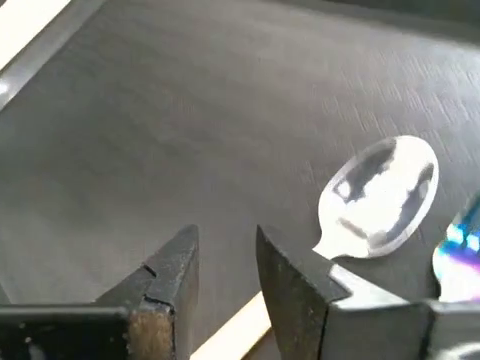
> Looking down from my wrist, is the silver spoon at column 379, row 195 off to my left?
no
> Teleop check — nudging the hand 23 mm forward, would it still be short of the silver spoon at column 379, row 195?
yes
